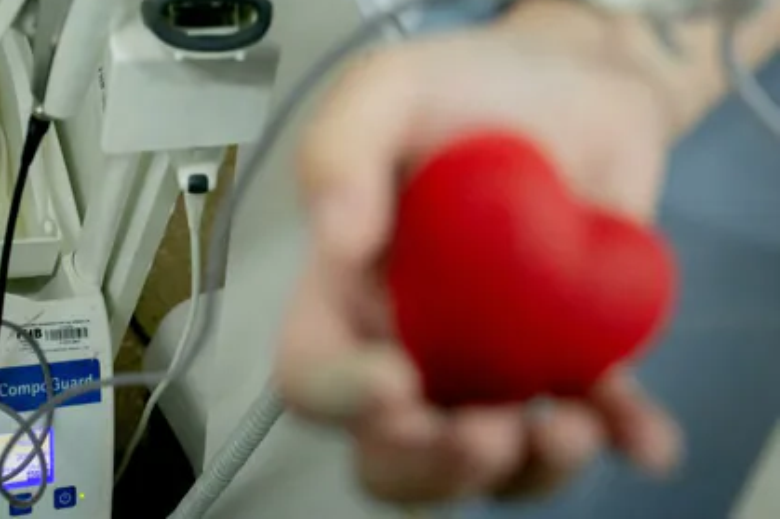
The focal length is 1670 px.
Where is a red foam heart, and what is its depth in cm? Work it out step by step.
Position in the image: (518, 279)
Edges: (399, 216), (645, 343)
Size in the image = sqrt((645 - 399)^2 + (343 - 216)^2) = 277 px
True size: about 8.3 cm
Distance = focal length * true size / size in the image = 1670 * 8.3 / 277 = 50.0 cm
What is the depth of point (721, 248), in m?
0.644
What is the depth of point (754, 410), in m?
0.669
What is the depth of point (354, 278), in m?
0.514
